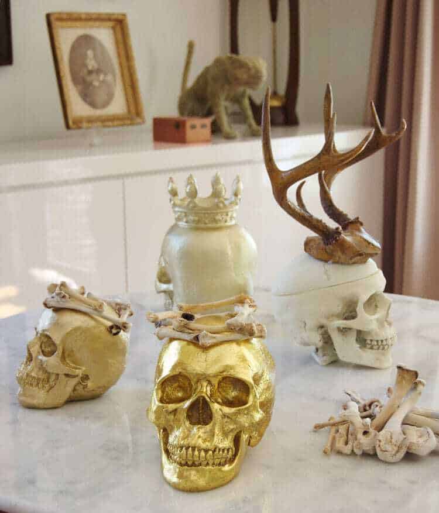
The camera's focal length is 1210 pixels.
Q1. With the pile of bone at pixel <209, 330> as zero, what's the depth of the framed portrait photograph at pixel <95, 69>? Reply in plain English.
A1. Just about 1.60 m.

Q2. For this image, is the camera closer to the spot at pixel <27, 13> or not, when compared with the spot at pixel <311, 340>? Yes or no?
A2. No

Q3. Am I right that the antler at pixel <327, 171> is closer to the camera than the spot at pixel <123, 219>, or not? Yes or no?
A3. Yes

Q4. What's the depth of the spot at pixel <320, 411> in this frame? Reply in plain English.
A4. About 1.56 m.

